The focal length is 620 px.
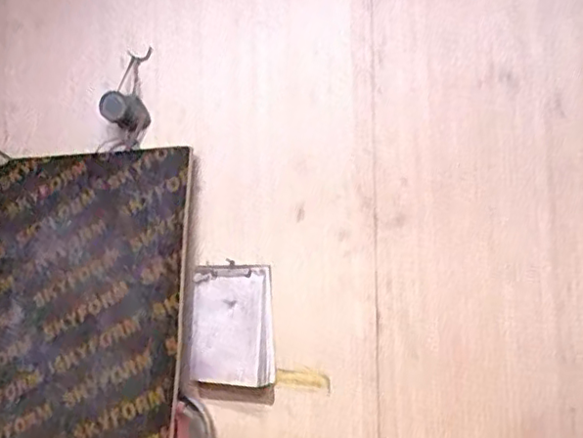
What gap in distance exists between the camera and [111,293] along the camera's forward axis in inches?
66.37

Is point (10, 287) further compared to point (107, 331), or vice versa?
point (10, 287)

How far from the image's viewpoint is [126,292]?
1685 mm

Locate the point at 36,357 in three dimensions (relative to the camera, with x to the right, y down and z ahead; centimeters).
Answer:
(-72.2, 39.2, 176.3)

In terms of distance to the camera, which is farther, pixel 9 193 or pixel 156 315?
pixel 9 193

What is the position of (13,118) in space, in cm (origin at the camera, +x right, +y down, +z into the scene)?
(-92.4, -33.3, 206.6)

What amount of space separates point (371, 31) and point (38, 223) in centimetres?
111.5

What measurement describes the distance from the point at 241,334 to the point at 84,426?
502 mm

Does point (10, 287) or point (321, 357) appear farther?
point (10, 287)

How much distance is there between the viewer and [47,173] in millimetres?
1882

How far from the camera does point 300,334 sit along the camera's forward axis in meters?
1.655

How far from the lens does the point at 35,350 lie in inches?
69.45

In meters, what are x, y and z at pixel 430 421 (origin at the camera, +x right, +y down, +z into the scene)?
(0.346, 0.503, 1.543)

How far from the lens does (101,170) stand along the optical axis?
1.807 metres

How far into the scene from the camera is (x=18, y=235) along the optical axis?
74.99 inches

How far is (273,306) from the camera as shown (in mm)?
1699

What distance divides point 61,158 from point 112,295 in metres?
0.485

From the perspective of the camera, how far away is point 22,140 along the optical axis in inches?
78.59

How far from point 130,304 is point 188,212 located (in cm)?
29.2

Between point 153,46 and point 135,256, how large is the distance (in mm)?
678

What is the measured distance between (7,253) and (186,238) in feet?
2.045
